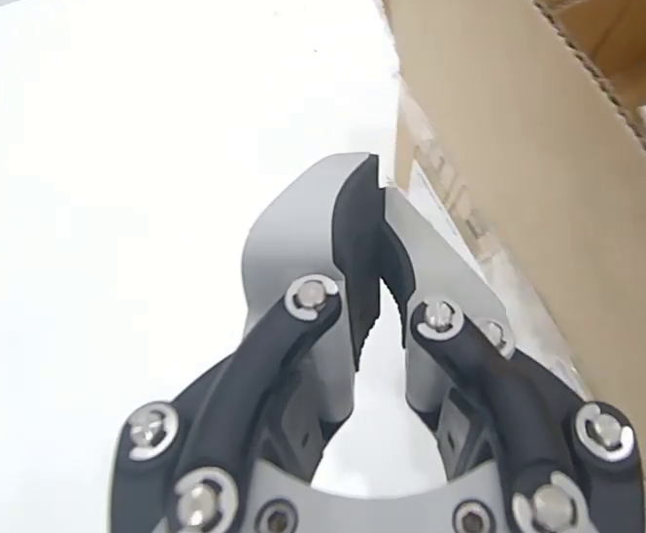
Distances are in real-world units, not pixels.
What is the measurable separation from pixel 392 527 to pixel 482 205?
0.148m

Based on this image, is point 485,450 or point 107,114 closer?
point 485,450

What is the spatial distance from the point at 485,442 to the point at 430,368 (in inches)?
0.66

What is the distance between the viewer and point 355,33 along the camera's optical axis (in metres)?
0.386

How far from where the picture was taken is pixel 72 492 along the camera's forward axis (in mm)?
346

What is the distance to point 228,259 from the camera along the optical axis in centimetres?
36.2

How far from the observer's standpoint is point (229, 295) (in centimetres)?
35.7

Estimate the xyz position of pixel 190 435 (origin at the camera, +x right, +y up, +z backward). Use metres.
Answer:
(-0.021, -0.026, -0.079)

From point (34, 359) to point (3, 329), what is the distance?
0.116 ft

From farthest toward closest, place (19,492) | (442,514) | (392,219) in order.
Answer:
(19,492) > (392,219) > (442,514)

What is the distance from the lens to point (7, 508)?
34.9 cm

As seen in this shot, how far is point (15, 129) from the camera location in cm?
40.1

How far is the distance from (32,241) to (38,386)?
10.8 cm

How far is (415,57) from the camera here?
171 millimetres

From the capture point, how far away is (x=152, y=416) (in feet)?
0.280

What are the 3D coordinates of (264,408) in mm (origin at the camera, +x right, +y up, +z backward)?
(-9, -23, -81)

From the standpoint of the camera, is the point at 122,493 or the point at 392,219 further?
the point at 392,219

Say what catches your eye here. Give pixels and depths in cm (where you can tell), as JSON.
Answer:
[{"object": "table", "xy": [68, 116], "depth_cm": 39.8}, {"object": "box wall", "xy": [553, 163]}]
